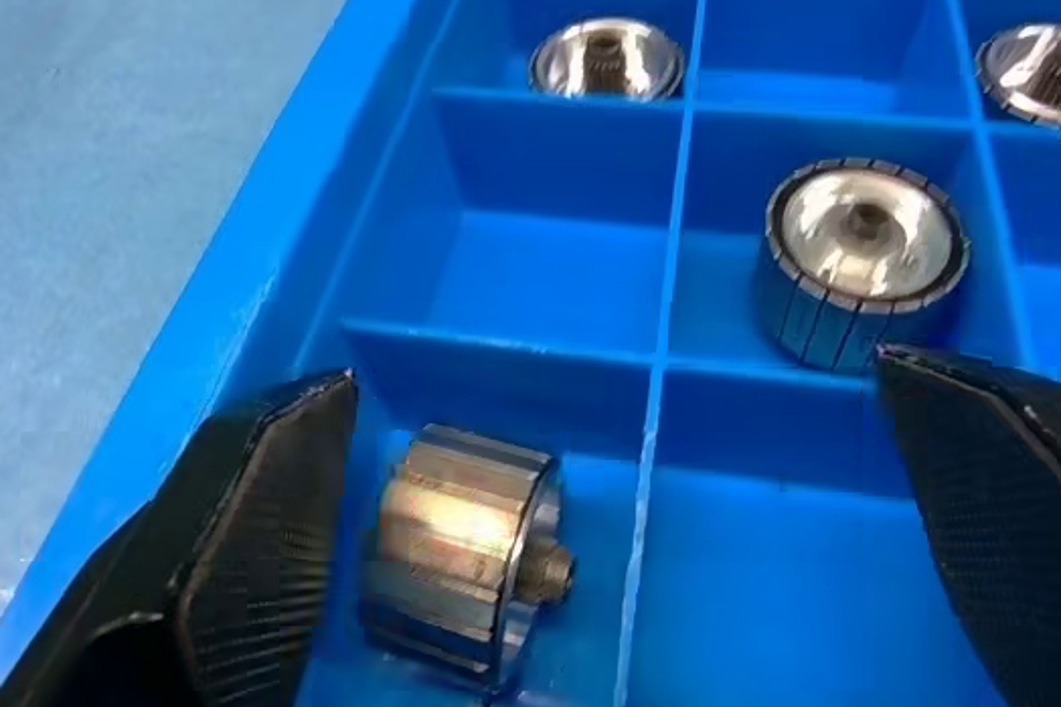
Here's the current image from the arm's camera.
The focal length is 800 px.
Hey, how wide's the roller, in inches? 1.2
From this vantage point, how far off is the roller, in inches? 4.4
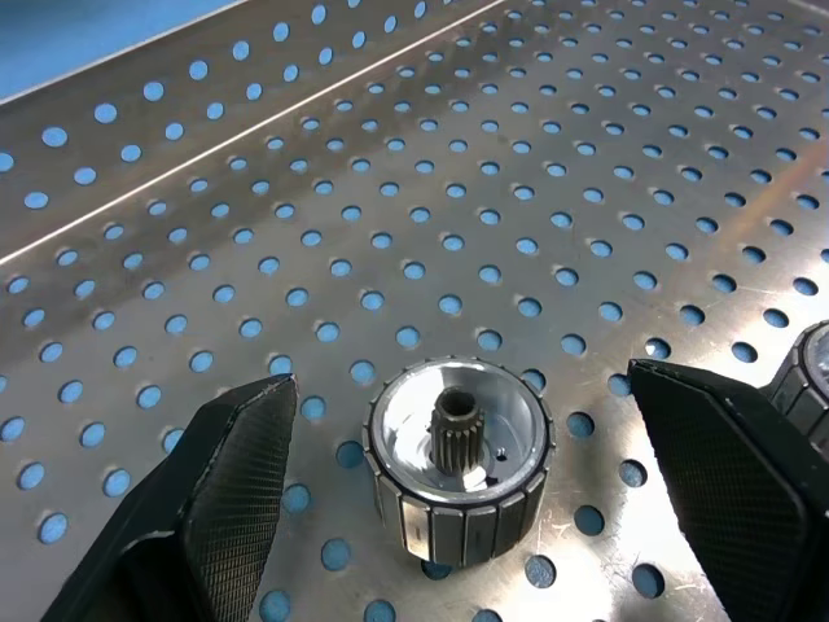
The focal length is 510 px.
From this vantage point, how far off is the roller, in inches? 3.6
